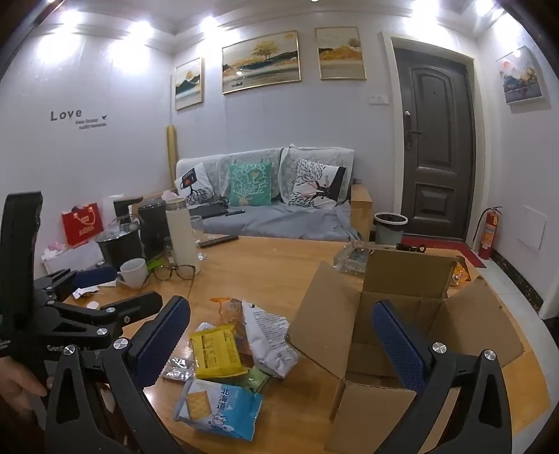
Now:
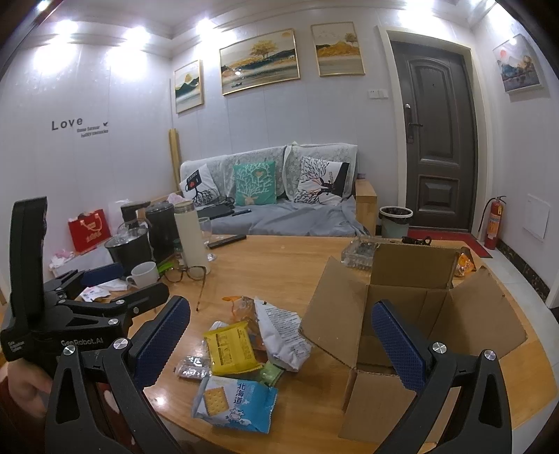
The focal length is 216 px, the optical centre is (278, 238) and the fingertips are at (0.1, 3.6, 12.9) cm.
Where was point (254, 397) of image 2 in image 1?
[238, 403]
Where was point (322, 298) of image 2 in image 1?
[312, 303]
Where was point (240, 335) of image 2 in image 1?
[226, 338]
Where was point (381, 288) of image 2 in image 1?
[374, 295]
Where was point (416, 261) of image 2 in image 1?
[411, 268]
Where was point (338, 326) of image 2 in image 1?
[328, 333]
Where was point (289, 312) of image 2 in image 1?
[278, 316]
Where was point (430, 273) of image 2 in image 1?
[425, 281]
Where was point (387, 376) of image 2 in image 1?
[377, 388]
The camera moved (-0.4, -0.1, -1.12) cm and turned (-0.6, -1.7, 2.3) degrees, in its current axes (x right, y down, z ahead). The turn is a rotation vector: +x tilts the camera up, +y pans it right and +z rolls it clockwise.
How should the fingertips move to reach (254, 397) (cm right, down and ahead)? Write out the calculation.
In image 1: (238, 403)
Lens distortion: too large to triangulate
Depth by eye ≈ 21.4 cm
Right of the camera ≈ -3.1 cm
Down from the camera ≈ 19.8 cm
Offset = (right, down, depth) - fingertips = (-3.1, 19.8, 21.4) - (0.1, 3.6, 12.9) = (-3.2, 16.2, 8.5) cm
Would closing now pinch that exact spot? no
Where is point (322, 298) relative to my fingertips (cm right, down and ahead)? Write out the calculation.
In image 1: (312, 303)
Lens distortion: small
Corrected for the turn = (312, 303) rotated by (0.6, 1.7, -2.3) degrees = (321, 299)
Shift in x = 321 - 322 = -1 px, too small to triangulate
Depth by eye ≈ 22.2 cm
Right of the camera ≈ 4.7 cm
Down from the camera ≈ 6.5 cm
Offset = (right, down, depth) - fingertips = (4.7, 6.5, 22.2) - (0.1, 3.6, 12.9) = (4.6, 2.9, 9.3) cm
Would closing now pinch that exact spot? no
